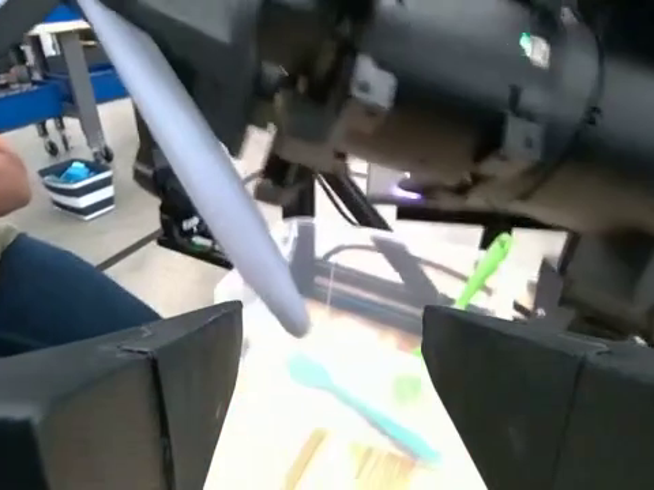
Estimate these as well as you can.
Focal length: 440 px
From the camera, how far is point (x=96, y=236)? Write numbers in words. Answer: two hundred twenty-six centimetres
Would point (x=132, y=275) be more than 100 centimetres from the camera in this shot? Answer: yes
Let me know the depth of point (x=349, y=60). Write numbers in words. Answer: twelve centimetres
